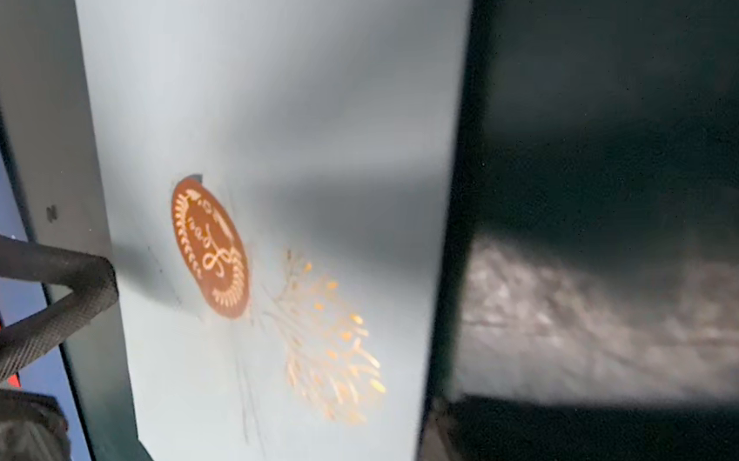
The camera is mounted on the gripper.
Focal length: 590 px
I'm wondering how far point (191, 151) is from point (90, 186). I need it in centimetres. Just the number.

6.5

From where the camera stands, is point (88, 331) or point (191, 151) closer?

point (191, 151)

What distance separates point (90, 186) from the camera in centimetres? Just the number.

16.9

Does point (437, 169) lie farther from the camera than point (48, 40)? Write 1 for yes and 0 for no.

0

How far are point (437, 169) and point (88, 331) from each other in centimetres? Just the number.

18.1

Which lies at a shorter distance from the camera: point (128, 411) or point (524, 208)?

point (524, 208)

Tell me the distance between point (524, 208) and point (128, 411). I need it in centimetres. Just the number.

18.3

